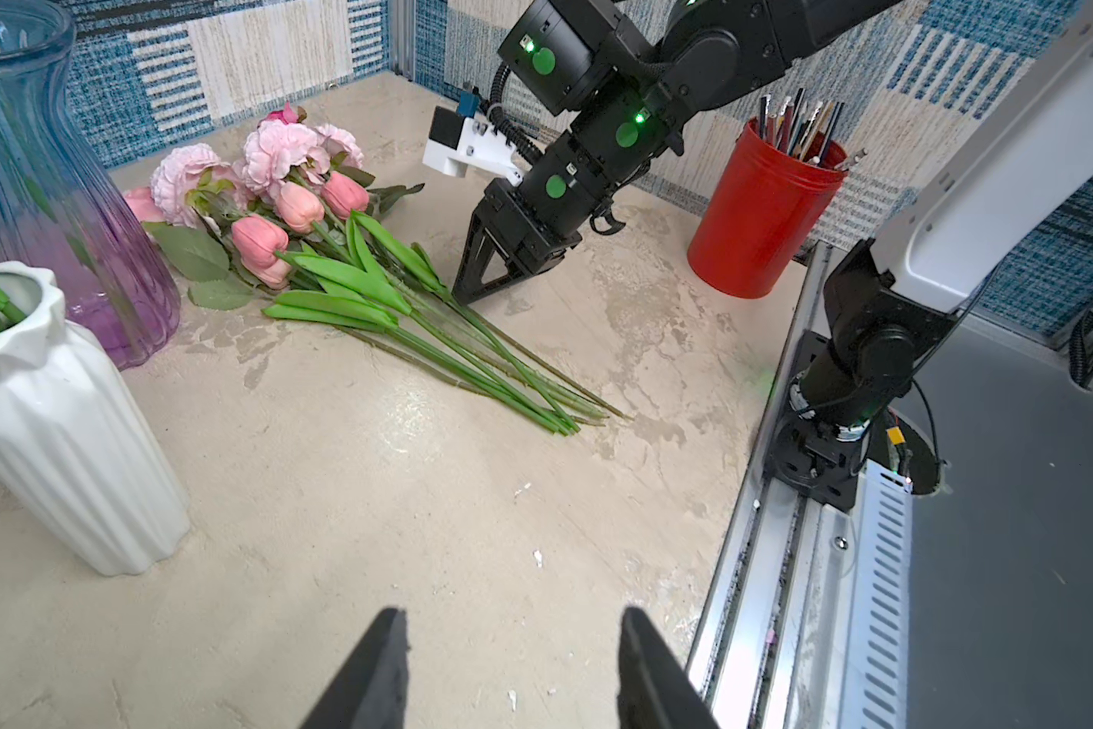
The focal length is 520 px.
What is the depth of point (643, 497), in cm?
40.3
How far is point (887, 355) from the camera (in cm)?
38.3
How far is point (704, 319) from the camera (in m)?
0.56
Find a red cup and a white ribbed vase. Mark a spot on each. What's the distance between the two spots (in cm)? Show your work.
Red cup: at (774, 193), depth ~ 51.3 cm
White ribbed vase: at (41, 408), depth ~ 21.5 cm
Gap in the image plane ~ 48.3 cm
Depth gap = 51.3 - 21.5 = 29.8 cm
Total distance = sqrt(gap in the image plane**2 + depth gap**2) = sqrt(48.3**2 + 29.8**2) = 56.8 cm
